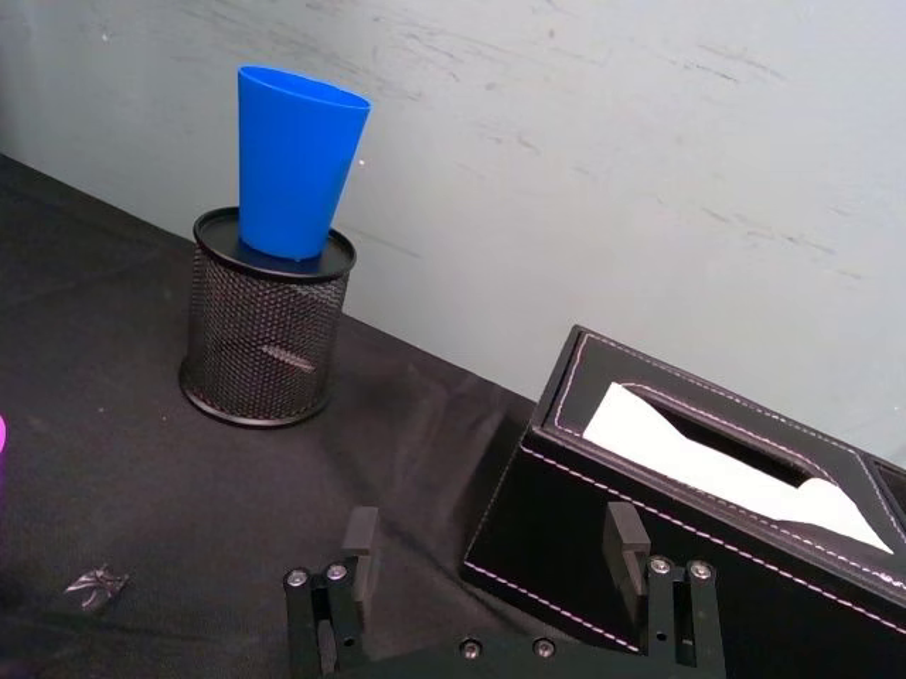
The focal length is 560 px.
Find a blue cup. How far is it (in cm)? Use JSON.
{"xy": [300, 123], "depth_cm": 24.7}
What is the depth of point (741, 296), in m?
0.644
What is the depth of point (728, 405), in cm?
29.8
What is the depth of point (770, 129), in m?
0.570
